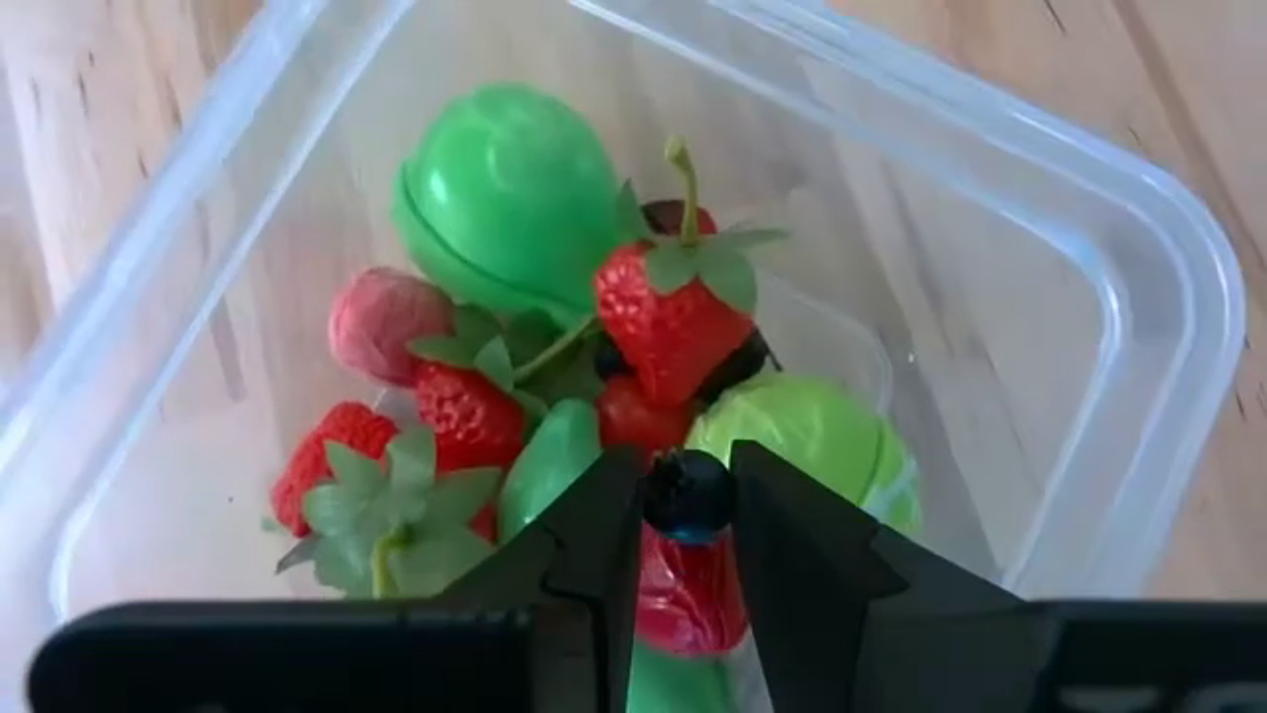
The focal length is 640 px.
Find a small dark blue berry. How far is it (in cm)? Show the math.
Location: (689, 492)
Edges: (688, 450), (688, 543)
Span in pixels = 543 - 450 = 93 px
Actual span ≈ 1.4 cm
Depth = focal length · actual span / span in pixels = 640 · 1.4 / 93 = 9.6 cm
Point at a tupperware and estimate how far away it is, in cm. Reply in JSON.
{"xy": [1109, 179], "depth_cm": 17.3}
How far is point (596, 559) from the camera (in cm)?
6.5
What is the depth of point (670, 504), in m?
0.09
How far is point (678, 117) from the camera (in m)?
0.18
